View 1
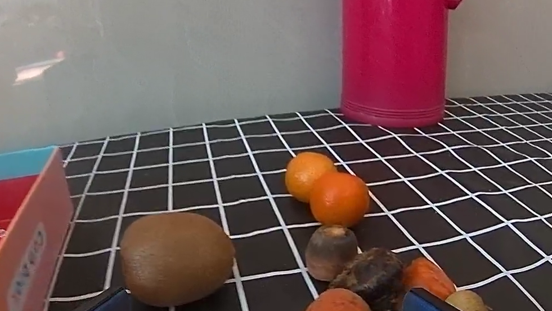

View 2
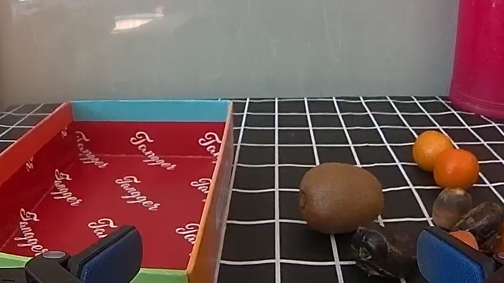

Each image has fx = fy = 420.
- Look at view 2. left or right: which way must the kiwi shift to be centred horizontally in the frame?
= left
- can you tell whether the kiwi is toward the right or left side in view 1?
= left
